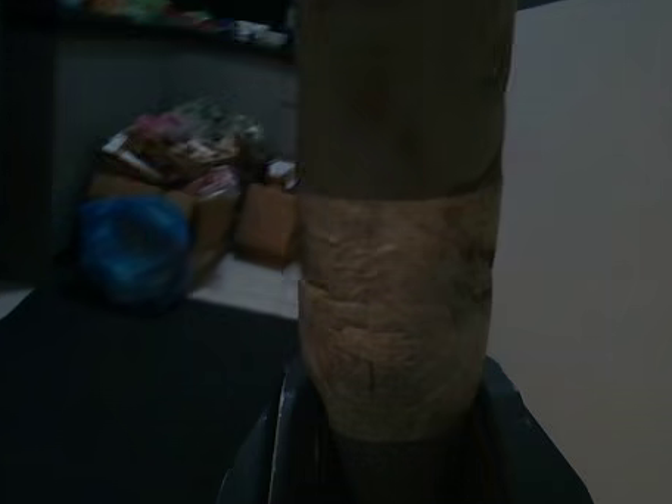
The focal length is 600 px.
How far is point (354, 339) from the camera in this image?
2.79 inches

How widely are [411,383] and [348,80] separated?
36 mm

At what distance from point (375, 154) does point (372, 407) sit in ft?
0.102

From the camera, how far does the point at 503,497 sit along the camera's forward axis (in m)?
0.068

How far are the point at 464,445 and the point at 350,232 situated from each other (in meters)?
0.034

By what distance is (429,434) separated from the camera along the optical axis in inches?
2.98

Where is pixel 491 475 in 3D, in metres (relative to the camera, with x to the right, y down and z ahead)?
(0.018, 0.026, 0.071)

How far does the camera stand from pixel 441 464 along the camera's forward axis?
3.08 inches

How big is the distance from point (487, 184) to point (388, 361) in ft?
0.076

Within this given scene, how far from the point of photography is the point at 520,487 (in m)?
0.068

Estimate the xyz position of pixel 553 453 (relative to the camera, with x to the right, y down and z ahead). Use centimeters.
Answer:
(2.6, 2.4, 7.3)

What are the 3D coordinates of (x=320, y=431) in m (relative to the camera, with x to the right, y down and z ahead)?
(-0.002, 0.023, 0.078)

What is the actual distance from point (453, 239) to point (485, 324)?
0.015m

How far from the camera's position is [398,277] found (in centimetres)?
6.7

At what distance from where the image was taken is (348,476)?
0.079 metres

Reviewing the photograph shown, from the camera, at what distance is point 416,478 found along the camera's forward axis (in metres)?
0.078

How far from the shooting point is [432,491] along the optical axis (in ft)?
0.261
